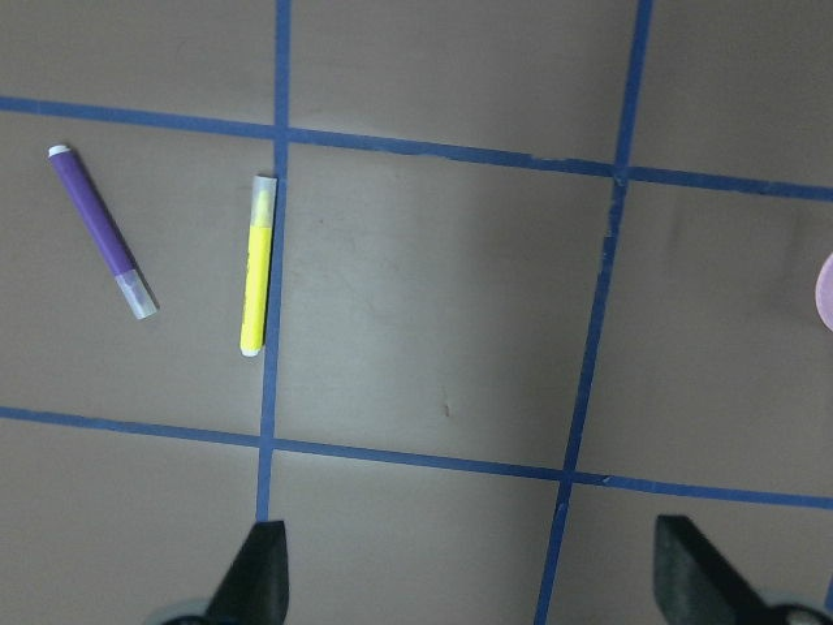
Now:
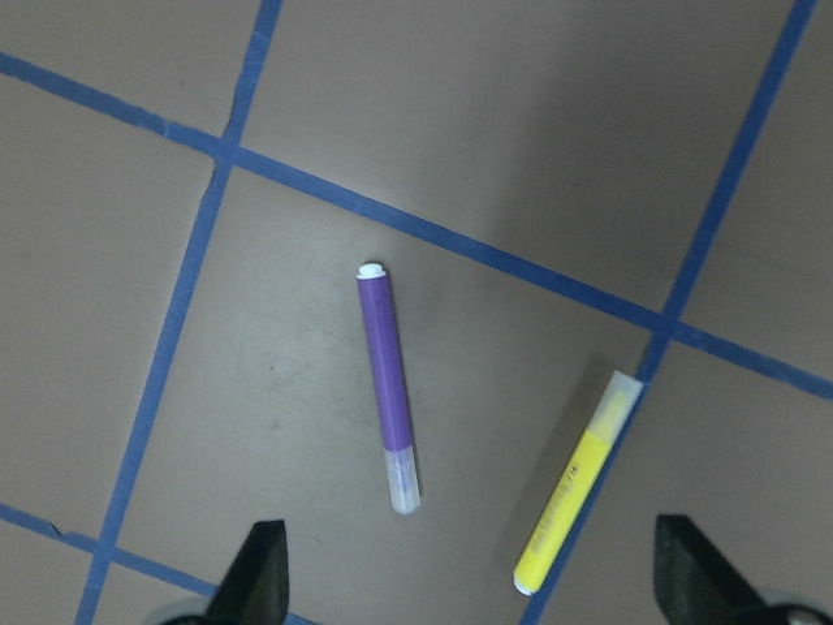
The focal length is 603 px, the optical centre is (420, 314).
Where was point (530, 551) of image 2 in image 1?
[244, 324]
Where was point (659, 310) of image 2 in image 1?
[272, 123]
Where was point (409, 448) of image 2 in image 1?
[132, 271]
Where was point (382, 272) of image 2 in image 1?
[64, 149]
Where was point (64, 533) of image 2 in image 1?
out of view
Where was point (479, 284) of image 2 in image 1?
[141, 139]
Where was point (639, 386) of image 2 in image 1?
[275, 181]
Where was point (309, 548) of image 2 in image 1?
[97, 368]
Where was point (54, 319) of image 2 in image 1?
out of view
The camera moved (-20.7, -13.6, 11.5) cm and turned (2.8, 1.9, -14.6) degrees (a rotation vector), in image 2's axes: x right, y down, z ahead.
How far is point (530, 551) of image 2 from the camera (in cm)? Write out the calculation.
Match in image 1: (244, 324)
Lens distortion: small
Corrected for the turn = (244, 324) rotated by (-2.8, -1.9, 14.6) degrees = (222, 306)
Shift in x = 222 - 530 = -308 px
Pixels from centre = 222 - 420 = -198 px
Depth = (focal length * move right - pixels from centre * move ahead) / shift = (603 * (-20.7) - (-198) * 11.5) / (-308) = (-12482.1 - (-2277)) / (-308) = -10205.1 / (-308) = 33.1 cm
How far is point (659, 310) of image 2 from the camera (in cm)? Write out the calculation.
Match in image 1: (272, 123)
Lens distortion: small
Corrected for the turn = (272, 123) rotated by (-2.8, -1.9, 14.6) degrees = (302, 120)
Shift in x = 302 - 659 = -357 px
Pixels from centre = 302 - 420 = -118 px
Depth = (focal length * move right - pixels from centre * move ahead) / shift = (603 * (-20.7) - (-118) * 11.5) / (-357) = (-12482.1 - (-1357)) / (-357) = -11125.1 / (-357) = 31.2 cm
